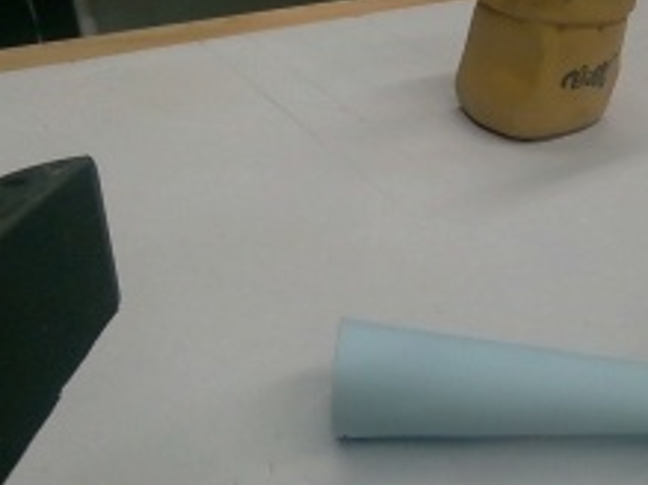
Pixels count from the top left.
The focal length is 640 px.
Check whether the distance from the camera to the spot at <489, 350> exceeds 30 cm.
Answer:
No
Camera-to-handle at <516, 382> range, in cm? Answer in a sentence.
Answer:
The camera sees the handle at <516, 382> at a depth of 16.1 cm.
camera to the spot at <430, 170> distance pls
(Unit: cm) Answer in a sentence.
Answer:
The distance between the lens and the spot at <430, 170> is 29.2 cm.
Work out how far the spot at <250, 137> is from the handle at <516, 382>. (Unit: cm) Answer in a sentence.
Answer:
In the real scene, the spot at <250, 137> and the handle at <516, 382> are separated by 19.8 cm, point to point.
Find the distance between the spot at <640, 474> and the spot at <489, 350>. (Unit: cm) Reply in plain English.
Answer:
Straight-line distance, the spot at <640, 474> to the spot at <489, 350>: 5.2 cm.
